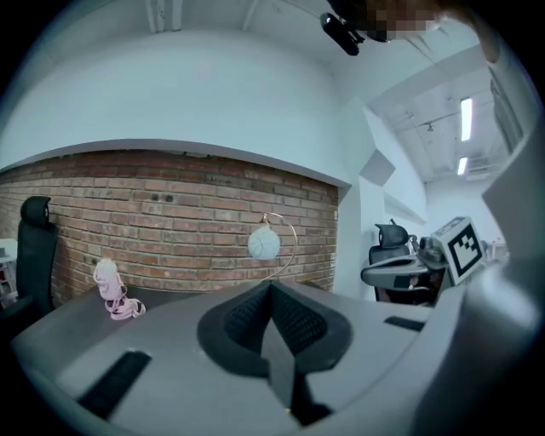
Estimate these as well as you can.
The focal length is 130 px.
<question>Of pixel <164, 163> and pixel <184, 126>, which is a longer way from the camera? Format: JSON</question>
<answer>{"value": "pixel <164, 163>"}</answer>
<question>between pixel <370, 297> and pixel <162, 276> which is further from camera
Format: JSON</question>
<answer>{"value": "pixel <370, 297>"}</answer>
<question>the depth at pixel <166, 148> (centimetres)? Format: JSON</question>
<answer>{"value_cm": 45.2}</answer>
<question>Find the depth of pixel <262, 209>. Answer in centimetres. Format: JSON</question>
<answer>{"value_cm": 68.9}</answer>
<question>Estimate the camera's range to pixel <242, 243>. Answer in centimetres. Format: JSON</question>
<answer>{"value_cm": 63.5}</answer>
